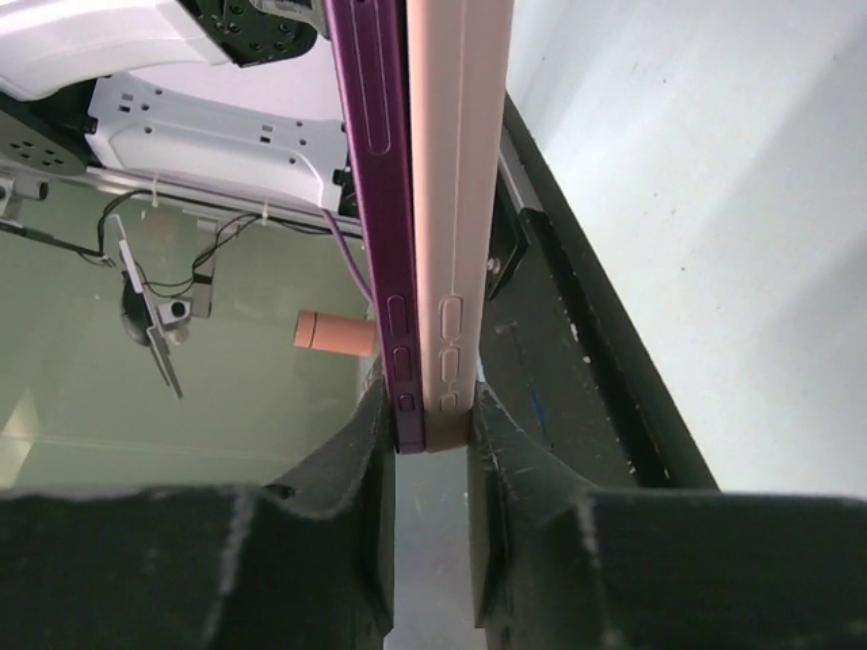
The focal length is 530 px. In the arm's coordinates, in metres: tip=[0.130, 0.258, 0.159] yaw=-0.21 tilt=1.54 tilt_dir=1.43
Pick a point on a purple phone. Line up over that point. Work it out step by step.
Purple phone: at (366, 27)
Spot straight below the gripper: (803, 455)
Gap right in the picture ≈ 0.086 m (measured parallel to the ground, though from here the point appears left of the landing spot)
Gap up in the picture ≈ 0.006 m
Picture right, in the arm's axes = (cos(yaw), sin(yaw)) = (cos(-0.21), sin(-0.21)) = (0.978, -0.208)
Picture up, in the arm's axes = (-sin(yaw), cos(yaw)) = (0.208, 0.978)
Move = gap right × picture right + gap up × picture up = 0.086 × (0.978, -0.208) + 0.006 × (0.208, 0.978) = (0.085, -0.012) m
Target = tip + move = (0.130, 0.258) + (0.085, -0.012) = (0.215, 0.246) m
Length of the move = √(0.085² + (-0.012)²) = 0.086 m
Lined up before the move (within 0.02 m)? 0.086 ≥ 0.02, so no
